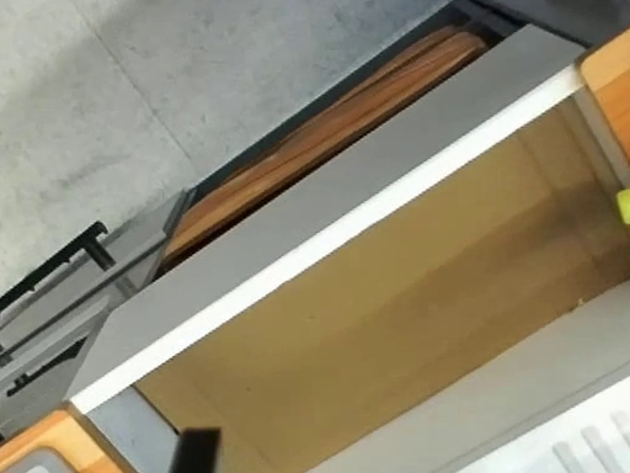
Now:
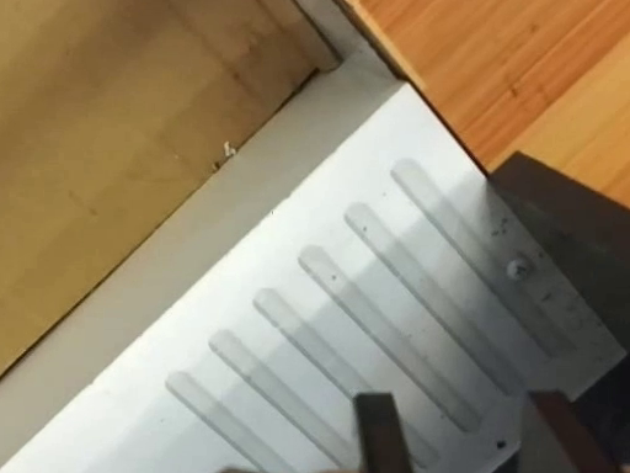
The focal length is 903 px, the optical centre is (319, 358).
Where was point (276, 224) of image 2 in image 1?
out of view
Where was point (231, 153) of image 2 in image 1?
[581, 304]
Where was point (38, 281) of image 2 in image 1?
[451, 357]
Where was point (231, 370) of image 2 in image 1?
[588, 446]
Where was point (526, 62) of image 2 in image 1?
out of view
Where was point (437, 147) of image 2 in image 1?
out of view
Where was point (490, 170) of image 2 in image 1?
out of view
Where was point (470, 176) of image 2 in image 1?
out of view
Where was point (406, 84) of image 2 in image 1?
out of view
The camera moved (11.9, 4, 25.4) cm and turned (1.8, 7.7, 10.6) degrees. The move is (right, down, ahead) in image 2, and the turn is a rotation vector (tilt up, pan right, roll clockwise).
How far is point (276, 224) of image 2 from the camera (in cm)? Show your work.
In image 1: out of view, so can't triangulate
Depth by eye ≈ 26.4 cm
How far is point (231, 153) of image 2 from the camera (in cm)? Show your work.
In image 1: (581, 304)
Lens distortion: small
Without the rotation = (581, 304) rotated by (-1.8, -7.7, -10.6) degrees = (443, 299)
Parallax in x = 443 − 231 = 212 px
Pixels from centre = 443 − 319 = 124 px
Depth = (focal length × move right − pixels from centre × move ahead) ÷ parallax = (903 × 11.9 − 124 × 25.4) ÷ 212 = (10745.7 − 3149.6) ÷ 212 = 7596.1 ÷ 212 = 35.8 cm
